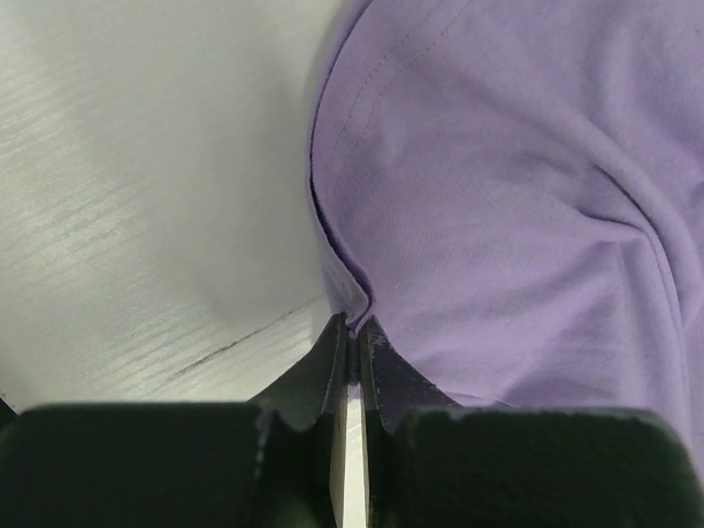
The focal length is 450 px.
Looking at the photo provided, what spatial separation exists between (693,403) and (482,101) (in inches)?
6.73

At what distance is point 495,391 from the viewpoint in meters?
0.174

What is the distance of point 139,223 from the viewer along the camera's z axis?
0.134 metres

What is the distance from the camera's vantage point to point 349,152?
145 mm

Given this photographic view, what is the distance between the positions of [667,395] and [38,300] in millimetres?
239

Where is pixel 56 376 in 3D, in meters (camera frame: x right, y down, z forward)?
(-0.095, 0.036, 0.143)

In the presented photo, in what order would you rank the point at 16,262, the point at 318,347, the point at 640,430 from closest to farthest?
the point at 640,430
the point at 318,347
the point at 16,262

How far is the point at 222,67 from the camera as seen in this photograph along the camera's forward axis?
12.7 centimetres

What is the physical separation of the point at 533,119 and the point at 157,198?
0.406 feet

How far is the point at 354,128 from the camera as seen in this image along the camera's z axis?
143 mm

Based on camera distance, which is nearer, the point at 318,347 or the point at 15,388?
the point at 318,347

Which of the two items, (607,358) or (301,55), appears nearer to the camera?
(301,55)

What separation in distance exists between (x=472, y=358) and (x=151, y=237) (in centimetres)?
11.9

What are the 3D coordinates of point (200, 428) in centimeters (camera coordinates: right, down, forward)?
(-1.1, 1.2, 3.2)

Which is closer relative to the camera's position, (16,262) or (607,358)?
(16,262)

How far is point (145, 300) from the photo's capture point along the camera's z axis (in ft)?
0.467

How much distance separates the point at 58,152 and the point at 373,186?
0.299 feet

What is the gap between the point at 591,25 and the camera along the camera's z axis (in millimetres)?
147

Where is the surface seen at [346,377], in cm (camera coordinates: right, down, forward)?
(-0.1, 2.3, 9.1)

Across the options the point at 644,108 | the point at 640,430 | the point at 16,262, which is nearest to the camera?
the point at 640,430

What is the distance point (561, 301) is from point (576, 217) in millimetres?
32

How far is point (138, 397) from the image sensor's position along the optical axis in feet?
0.496

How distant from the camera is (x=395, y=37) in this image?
5.40 inches
